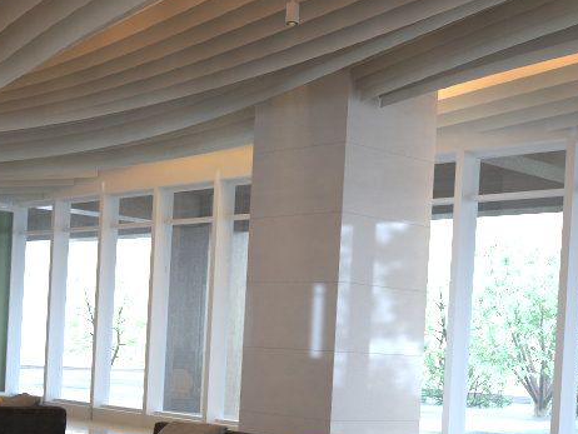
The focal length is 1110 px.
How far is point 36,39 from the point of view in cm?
956

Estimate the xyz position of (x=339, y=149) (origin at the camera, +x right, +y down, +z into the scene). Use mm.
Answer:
(453, -593, 10129)

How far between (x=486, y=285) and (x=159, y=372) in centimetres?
586

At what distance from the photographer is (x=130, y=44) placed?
10251mm

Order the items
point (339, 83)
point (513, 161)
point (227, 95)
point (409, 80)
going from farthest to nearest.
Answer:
point (513, 161) > point (227, 95) > point (339, 83) > point (409, 80)

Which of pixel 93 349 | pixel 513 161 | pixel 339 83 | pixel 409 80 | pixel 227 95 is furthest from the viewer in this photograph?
pixel 93 349

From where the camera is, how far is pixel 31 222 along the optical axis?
19.1 meters

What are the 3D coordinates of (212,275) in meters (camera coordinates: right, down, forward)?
(-1.04, 0.80, 15.08)

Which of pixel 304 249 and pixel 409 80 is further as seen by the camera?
pixel 304 249

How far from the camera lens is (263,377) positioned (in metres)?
10.5

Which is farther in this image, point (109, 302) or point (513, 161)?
point (109, 302)

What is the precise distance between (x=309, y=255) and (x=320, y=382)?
1172mm

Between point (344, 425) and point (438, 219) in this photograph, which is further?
point (438, 219)

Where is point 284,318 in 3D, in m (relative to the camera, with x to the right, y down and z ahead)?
(-0.04, 0.95, 10.39)

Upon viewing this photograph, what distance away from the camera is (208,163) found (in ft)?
50.6

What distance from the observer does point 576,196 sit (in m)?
11.2

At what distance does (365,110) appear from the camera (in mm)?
10292

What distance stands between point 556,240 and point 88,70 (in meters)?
4.99

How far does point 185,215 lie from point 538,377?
638cm

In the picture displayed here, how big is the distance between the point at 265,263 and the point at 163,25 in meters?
2.40

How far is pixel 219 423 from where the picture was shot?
14.8 metres

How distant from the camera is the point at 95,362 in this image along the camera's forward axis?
16879 mm

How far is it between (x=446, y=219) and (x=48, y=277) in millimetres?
8377
